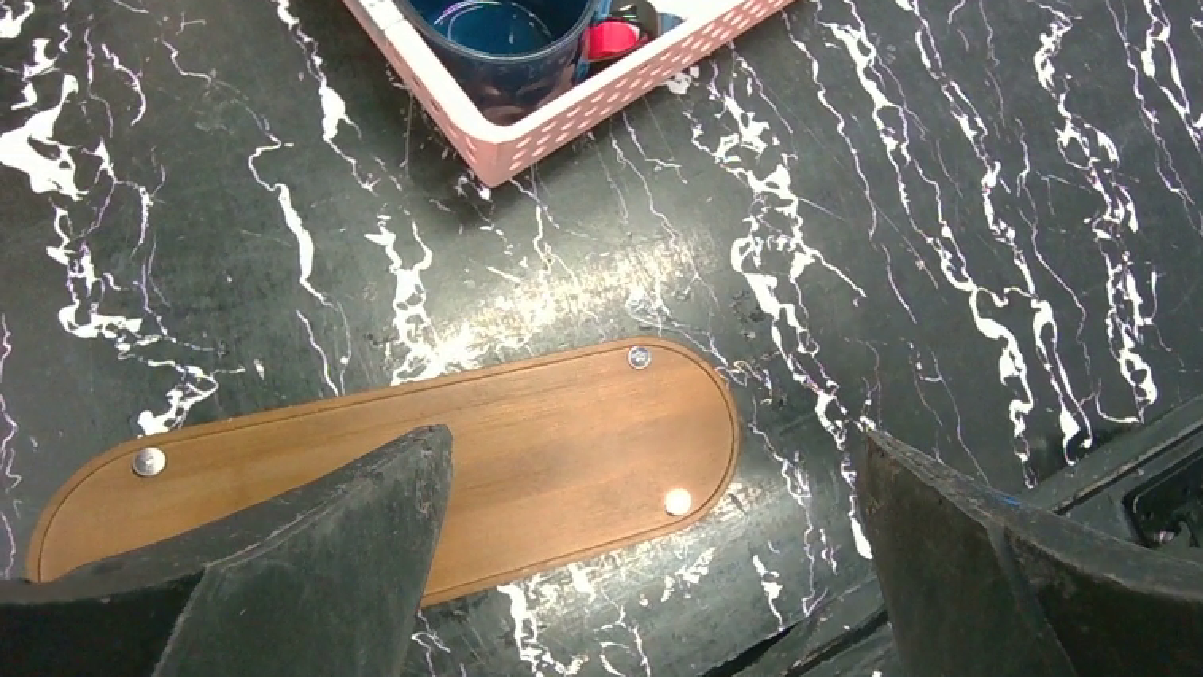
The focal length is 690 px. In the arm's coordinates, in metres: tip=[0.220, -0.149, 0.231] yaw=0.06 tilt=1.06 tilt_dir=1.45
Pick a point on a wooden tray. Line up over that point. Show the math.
Wooden tray: pixel (587, 433)
Going straight down, the gripper lands at: (534, 459)
Offset right in the picture ~ 0.025 m
Offset up in the picture ~ 0.013 m
Picture right, in the arm's axes = (cos(yaw), sin(yaw)) = (cos(0.06), sin(0.06)) = (0.998, 0.060)
Picture up, in the arm's axes = (-sin(yaw), cos(yaw)) = (-0.060, 0.998)
Move = offset right * picture right + offset up * picture up = 0.025 * (0.998, 0.060) + 0.013 * (-0.060, 0.998) = (0.024, 0.014) m
Goal = tip + move = (0.220, -0.149) + (0.024, 0.014) = (0.244, -0.135) m
Length of the move = sqrt(0.024**2 + 0.014**2) = 0.028 m
Lined up to begin with (within 0.02 m)? 0.028 >= 0.02, so no
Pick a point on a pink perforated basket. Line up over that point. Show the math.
Pink perforated basket: pixel (498, 150)
Going straight down, the gripper lands at: (534, 459)
Offset right in the picture ~ -0.027 m
Offset up in the picture ~ 0.131 m
Picture right, in the arm's axes = (cos(yaw), sin(yaw)) = (cos(0.06), sin(0.06)) = (0.998, 0.060)
Picture up, in the arm's axes = (-sin(yaw), cos(yaw)) = (-0.060, 0.998)
Move = offset right * picture right + offset up * picture up = -0.027 * (0.998, 0.060) + 0.131 * (-0.060, 0.998) = (-0.035, 0.129) m
Goal = tip + move = (0.220, -0.149) + (-0.035, 0.129) = (0.185, -0.020) m
Length of the move = sqrt((-0.035)**2 + 0.129**2) = 0.134 m
Lined up to begin with (within 0.02 m)? 0.134 >= 0.02, so no
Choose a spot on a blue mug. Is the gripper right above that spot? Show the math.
Blue mug: pixel (502, 24)
Going straight down, the gripper lands at: (534, 459)
Offset right in the picture ~ -0.025 m
Offset up in the picture ~ 0.225 m
Picture right, in the arm's axes = (cos(yaw), sin(yaw)) = (cos(0.06), sin(0.06)) = (0.998, 0.060)
Picture up, in the arm's axes = (-sin(yaw), cos(yaw)) = (-0.060, 0.998)
Move = offset right * picture right + offset up * picture up = -0.025 * (0.998, 0.060) + 0.225 * (-0.060, 0.998) = (-0.038, 0.223) m
Goal = tip + move = (0.220, -0.149) + (-0.038, 0.223) = (0.182, 0.074) m
Length of the move = sqrt((-0.038)**2 + 0.223**2) = 0.226 m
Lined up (within 0.02 m)? 0.226 >= 0.02, so no
